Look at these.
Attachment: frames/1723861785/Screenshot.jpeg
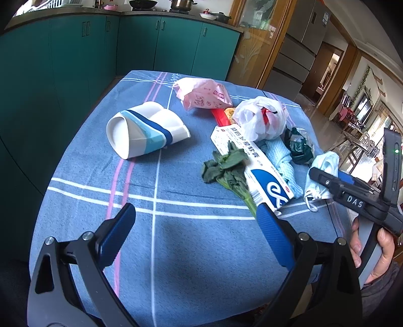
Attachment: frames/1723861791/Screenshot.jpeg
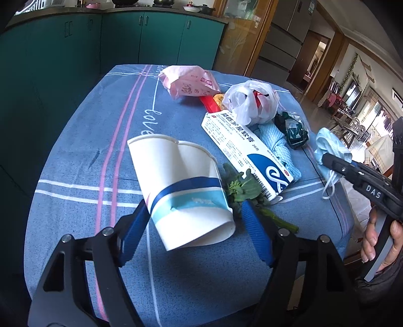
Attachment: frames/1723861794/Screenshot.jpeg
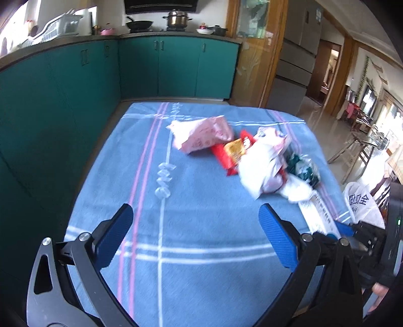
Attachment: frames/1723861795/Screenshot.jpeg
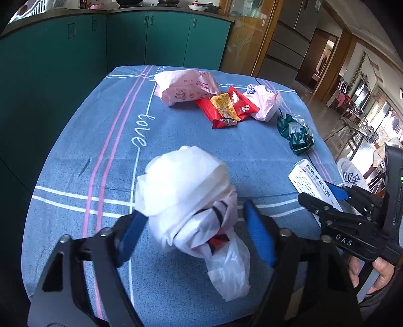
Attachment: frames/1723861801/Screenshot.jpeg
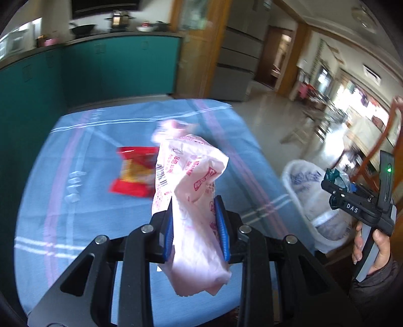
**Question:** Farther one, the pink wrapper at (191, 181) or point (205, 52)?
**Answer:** point (205, 52)

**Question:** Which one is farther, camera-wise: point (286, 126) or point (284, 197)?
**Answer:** point (286, 126)

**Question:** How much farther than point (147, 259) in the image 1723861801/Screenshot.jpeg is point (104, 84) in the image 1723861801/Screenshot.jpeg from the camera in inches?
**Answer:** about 48.4 inches

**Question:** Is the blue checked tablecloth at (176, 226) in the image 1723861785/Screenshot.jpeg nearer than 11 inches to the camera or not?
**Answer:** yes

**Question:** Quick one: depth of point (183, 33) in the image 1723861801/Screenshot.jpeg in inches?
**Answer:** about 49.8 inches

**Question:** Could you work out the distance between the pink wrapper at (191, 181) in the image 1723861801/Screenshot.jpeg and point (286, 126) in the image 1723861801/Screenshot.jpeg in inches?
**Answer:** about 86.4 inches

